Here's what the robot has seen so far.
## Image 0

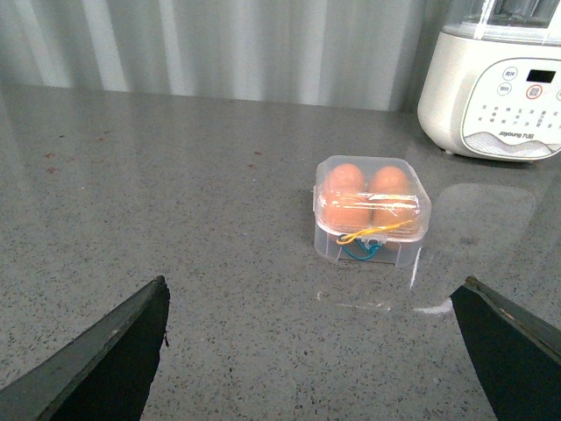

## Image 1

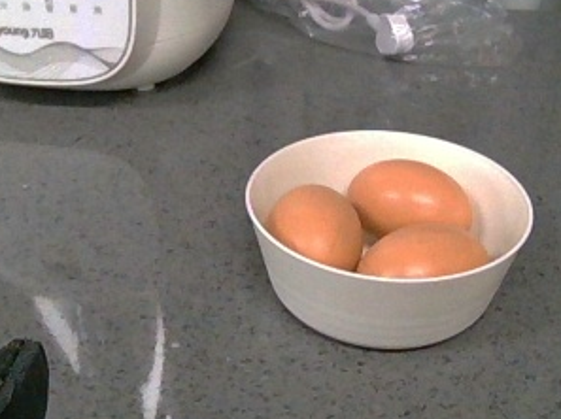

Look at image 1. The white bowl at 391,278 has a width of 10.5 cm.
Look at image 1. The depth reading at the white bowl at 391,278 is 26.7 cm.
